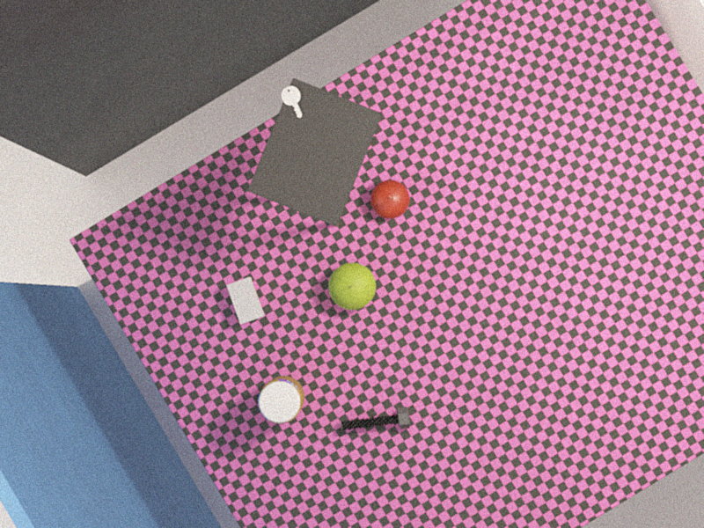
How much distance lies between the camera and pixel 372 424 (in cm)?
209.1

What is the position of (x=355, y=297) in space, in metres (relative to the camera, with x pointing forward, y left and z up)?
(2.050, -0.006, -0.055)

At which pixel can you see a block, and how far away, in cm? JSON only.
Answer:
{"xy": [245, 300], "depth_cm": 208.4}

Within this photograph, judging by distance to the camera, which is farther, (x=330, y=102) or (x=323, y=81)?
(x=323, y=81)

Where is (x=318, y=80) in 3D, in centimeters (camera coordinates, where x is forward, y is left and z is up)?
(280.7, 7.5, 40.4)

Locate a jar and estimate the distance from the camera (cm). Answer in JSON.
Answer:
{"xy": [281, 399], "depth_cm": 199.3}

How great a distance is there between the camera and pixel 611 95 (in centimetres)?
212.6

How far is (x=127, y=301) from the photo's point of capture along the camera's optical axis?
2.12m

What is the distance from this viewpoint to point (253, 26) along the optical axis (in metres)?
2.40

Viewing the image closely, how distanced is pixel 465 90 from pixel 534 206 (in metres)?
0.23

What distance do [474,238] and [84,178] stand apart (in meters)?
1.06

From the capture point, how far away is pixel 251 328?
83.33 inches

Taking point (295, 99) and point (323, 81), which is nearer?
point (295, 99)

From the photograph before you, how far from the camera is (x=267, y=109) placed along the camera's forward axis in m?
2.81

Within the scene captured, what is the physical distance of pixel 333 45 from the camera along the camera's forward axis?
9.215ft

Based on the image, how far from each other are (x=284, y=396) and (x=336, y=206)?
1.095 feet

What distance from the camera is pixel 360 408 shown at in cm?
211.2

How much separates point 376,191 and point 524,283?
29.2cm

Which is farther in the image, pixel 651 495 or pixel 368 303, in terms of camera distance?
pixel 651 495
